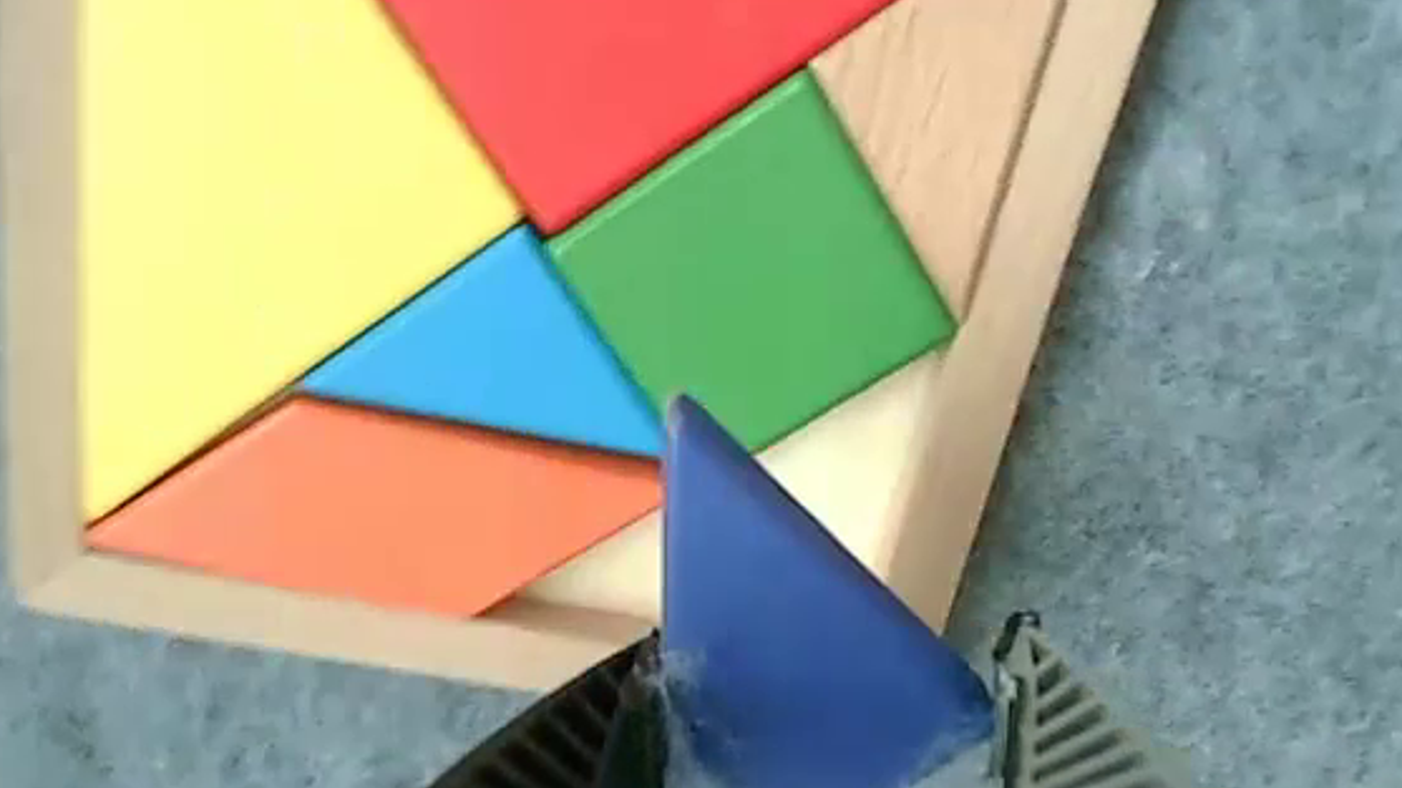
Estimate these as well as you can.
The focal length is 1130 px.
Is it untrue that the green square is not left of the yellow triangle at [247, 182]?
No.
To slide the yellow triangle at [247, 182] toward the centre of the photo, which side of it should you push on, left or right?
Left.
